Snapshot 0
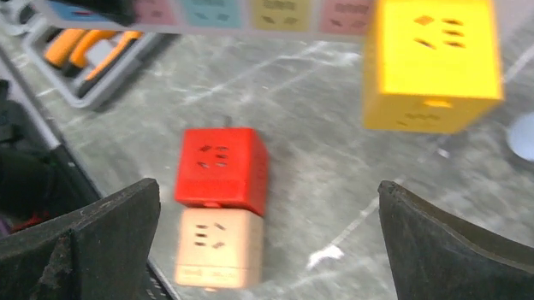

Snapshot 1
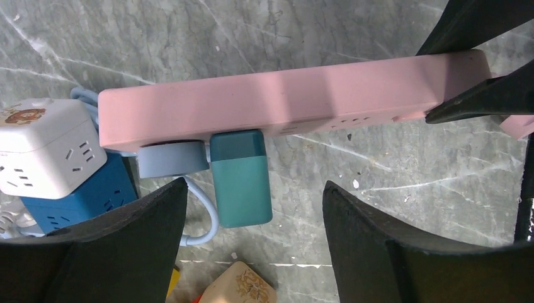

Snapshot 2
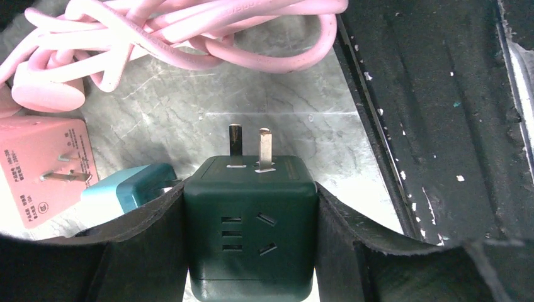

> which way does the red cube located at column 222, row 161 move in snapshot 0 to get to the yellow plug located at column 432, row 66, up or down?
Up.
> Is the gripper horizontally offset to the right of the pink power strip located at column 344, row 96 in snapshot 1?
No.
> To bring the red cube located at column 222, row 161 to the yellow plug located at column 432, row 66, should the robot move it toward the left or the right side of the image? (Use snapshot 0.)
Right.
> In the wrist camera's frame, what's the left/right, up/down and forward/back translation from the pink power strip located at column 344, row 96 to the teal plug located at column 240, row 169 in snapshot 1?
Left by 2.0 in; down by 1.4 in; back by 0.2 in.
